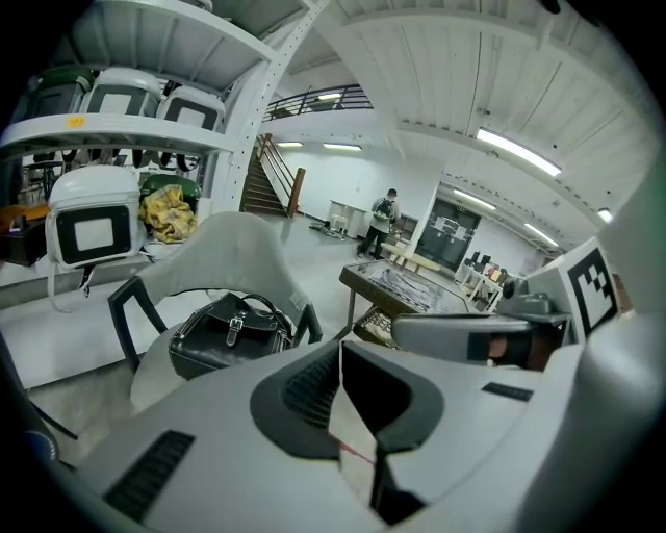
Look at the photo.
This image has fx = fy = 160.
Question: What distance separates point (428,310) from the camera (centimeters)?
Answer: 54.7

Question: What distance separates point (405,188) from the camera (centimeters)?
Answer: 388.6

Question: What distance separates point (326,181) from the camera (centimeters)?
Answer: 446.0

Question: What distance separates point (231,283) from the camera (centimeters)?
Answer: 50.1

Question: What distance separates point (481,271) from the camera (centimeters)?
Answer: 390.5

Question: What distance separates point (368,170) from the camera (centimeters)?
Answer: 404.2

